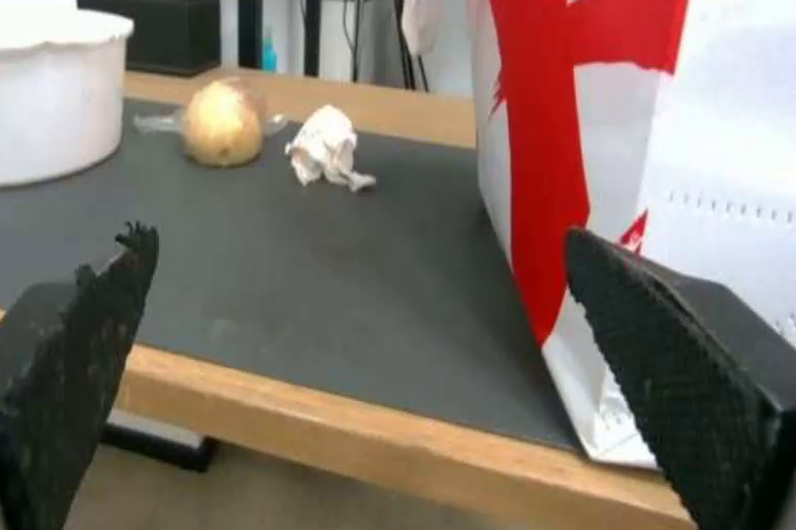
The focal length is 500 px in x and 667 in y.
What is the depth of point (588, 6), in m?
0.208
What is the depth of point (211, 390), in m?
0.269
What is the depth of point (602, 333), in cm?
11.2
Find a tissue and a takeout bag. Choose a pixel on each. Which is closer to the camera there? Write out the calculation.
Tissue: at (321, 150), depth ≈ 48.3 cm
Takeout bag: at (644, 13), depth ≈ 19.3 cm
Compare the depths: 19.3 < 48.3
Answer: takeout bag
